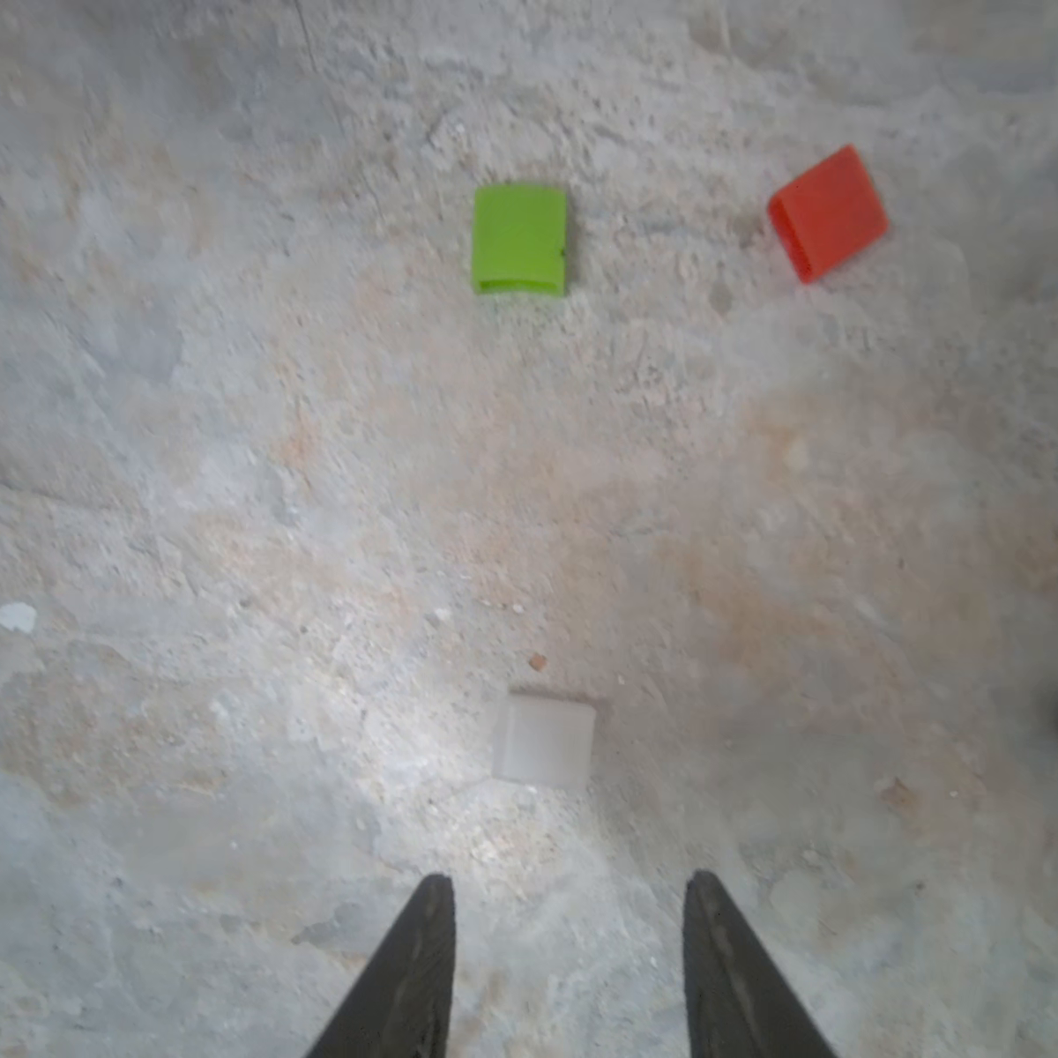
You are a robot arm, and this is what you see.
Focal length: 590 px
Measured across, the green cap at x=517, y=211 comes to 1.8 cm.
